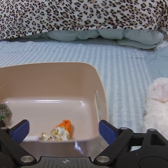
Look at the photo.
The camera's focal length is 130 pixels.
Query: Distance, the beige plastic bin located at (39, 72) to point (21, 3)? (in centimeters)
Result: 55.6 centimeters
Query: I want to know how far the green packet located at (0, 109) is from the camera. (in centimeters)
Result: 28.5 centimeters
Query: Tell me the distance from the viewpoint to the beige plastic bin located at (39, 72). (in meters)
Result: 0.310 meters
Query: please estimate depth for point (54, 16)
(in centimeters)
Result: 58.4 centimeters
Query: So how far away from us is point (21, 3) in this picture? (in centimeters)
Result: 56.7 centimeters
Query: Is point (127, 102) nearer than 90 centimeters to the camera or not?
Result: Yes
